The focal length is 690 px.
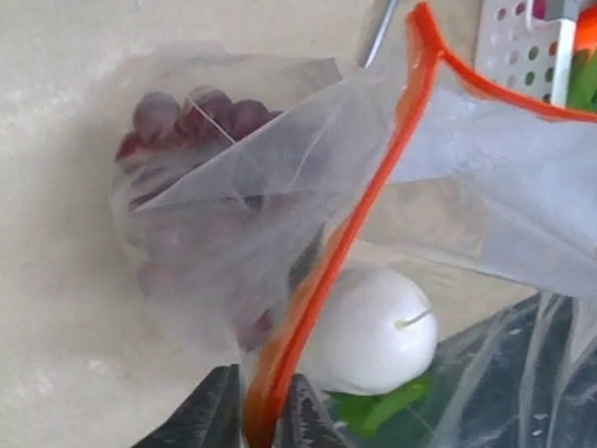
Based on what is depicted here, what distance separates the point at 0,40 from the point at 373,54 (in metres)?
0.206

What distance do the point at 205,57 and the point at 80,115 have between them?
0.238 ft

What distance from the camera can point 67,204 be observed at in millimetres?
328

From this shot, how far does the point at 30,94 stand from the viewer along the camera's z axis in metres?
0.317

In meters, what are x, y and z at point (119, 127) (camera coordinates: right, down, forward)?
(-0.088, -0.047, 0.339)

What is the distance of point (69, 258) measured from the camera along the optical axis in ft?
1.081

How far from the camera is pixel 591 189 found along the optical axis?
0.165 m

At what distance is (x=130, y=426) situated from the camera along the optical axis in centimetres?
34.9

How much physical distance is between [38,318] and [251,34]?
0.602ft

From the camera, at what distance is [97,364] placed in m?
0.339

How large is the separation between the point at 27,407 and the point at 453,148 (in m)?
0.252

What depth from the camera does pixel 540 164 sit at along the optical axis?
16.6 cm

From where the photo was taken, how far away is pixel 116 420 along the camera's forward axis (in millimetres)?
345

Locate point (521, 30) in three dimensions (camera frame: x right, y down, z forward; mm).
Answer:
(134, -115, 419)

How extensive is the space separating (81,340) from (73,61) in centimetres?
13.4

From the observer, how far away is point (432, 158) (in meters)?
0.166

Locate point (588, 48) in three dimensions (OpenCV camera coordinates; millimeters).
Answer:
(165, -100, 397)

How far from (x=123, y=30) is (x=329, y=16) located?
0.122 metres
